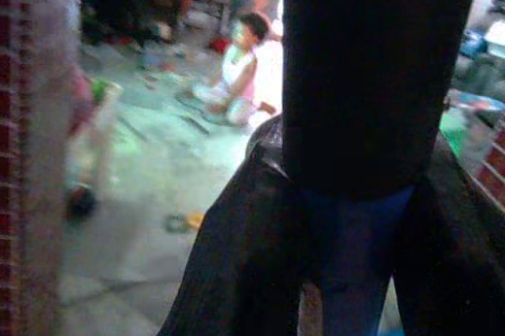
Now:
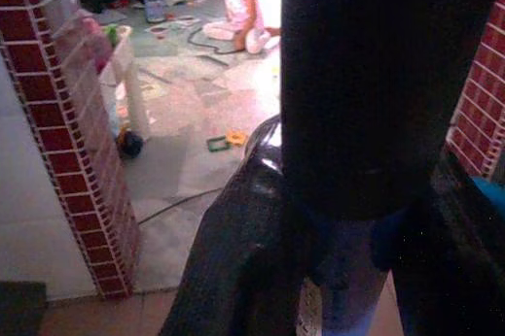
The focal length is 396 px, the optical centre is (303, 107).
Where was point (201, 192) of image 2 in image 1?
[145, 280]
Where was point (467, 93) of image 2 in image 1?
hidden
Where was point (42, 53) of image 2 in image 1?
[13, 134]
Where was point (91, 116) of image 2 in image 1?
[47, 195]
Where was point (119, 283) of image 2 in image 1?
out of view
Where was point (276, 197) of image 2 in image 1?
on the gripper
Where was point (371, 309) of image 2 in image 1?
on the gripper
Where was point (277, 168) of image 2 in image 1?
on the gripper
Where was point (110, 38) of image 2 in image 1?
[97, 95]
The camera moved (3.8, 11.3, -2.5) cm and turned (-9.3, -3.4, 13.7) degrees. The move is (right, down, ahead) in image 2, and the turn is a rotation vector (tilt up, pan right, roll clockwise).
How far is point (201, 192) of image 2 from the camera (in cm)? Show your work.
In image 1: (145, 280)
Lens distortion: small
With the camera's turn undone = (145, 280) rotated by (9.3, 3.4, -13.7) degrees = (214, 233)
Disparity in y = 233 − 192 = 41 px
Pixels from centre = 233 − 107 = 126 px
Depth = (focal length × move down − pixels from centre × move ahead) ÷ disparity = (396 × 11.3 − 126 × (-2.5)) ÷ 41 = (4474.8 − (-315)) ÷ 41 = 4789.8 ÷ 41 = 116.8 cm
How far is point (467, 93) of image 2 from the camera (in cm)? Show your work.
In image 1: hidden, so can't triangulate
Estimated depth ≈ 100.4 cm
